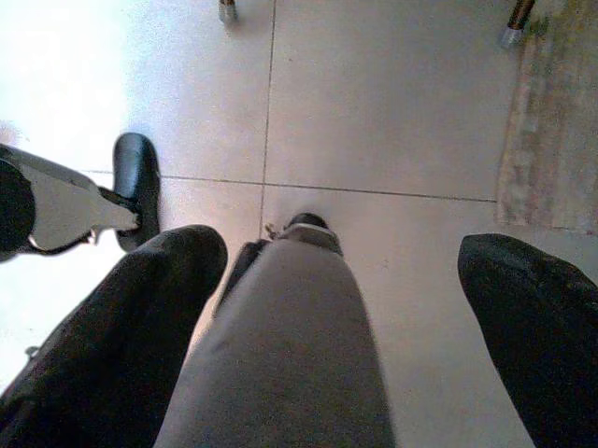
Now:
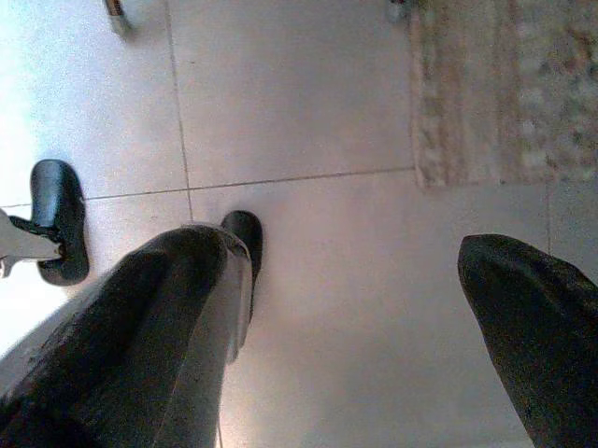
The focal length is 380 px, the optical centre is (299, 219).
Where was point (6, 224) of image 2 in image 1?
[98, 194]
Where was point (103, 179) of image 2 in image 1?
[181, 160]
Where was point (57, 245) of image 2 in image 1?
[135, 216]
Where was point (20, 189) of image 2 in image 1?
[105, 157]
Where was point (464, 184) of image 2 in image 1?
[546, 228]
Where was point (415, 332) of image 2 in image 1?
[463, 368]
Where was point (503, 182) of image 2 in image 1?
[589, 233]
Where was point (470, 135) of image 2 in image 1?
[563, 179]
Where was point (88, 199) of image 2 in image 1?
[165, 176]
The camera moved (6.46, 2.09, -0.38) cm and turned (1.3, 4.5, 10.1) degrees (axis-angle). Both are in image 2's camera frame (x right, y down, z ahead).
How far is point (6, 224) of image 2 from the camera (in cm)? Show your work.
In image 1: (98, 194)
Lens distortion: small
Corrected for the turn = (98, 194) rotated by (-1.3, -4.5, -10.1) degrees = (58, 242)
Parallax in x = 58 − 6 = 52 px
Pixels from centre = 58 − 299 = -241 px
Depth = (focal length × move right − pixels from centre × move ahead) / parallax = (380 × 6.46 − (-241) × (-0.38)) / 52 = (2454.8 − 91.58) / 52 = 2363.22 / 52 = 45.4 cm
